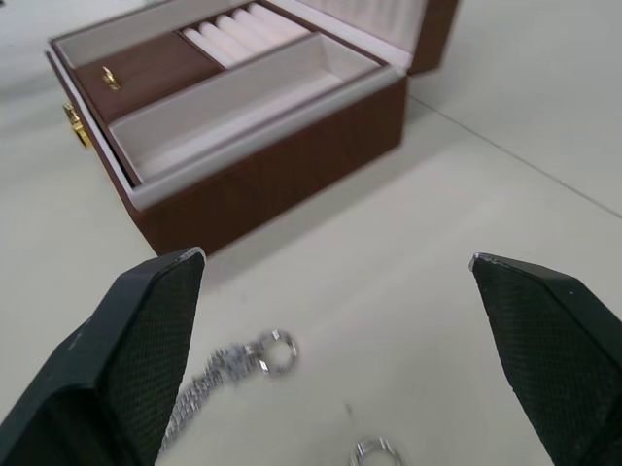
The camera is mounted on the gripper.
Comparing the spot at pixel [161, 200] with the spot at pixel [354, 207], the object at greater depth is the spot at pixel [354, 207].
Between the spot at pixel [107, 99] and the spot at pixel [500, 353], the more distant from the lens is the spot at pixel [107, 99].
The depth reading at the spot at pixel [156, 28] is 32.5cm.
